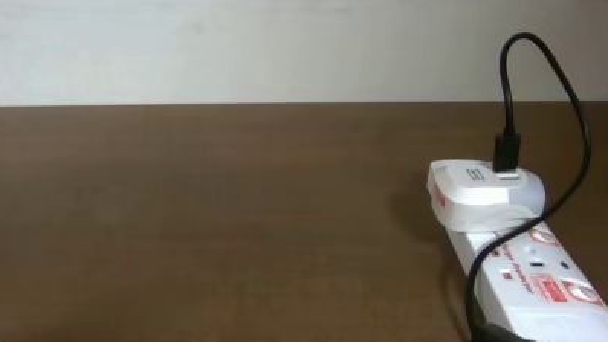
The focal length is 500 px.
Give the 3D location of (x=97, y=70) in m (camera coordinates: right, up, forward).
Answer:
(-0.258, 0.125, 0.586)

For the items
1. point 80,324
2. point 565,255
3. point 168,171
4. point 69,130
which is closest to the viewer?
point 80,324

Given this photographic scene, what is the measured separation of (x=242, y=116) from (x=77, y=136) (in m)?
0.194

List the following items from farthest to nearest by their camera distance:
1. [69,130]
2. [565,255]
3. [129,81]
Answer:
[129,81] > [69,130] > [565,255]

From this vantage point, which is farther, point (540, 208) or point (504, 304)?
point (540, 208)

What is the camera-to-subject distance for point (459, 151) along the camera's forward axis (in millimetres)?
530

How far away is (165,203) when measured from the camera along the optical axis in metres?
0.430

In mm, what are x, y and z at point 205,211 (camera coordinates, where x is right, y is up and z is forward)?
(-86, -35, 423)

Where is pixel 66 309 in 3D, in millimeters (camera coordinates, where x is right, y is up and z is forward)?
(-160, -94, 317)

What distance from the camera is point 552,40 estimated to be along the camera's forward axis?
2.003ft

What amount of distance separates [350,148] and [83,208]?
0.895 ft

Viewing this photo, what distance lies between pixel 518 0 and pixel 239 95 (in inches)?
13.13

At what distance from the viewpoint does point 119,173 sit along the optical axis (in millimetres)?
471

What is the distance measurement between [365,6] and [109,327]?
438mm

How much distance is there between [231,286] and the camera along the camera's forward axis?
13.62 inches

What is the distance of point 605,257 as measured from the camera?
1.297 ft

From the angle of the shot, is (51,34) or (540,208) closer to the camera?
(540,208)

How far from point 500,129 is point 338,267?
30.5 centimetres

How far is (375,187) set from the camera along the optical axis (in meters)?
0.466

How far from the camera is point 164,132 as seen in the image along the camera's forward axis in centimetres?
55.0

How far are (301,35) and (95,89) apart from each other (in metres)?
0.267

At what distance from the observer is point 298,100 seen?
0.626 m

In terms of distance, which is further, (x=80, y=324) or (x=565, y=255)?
(x=565, y=255)
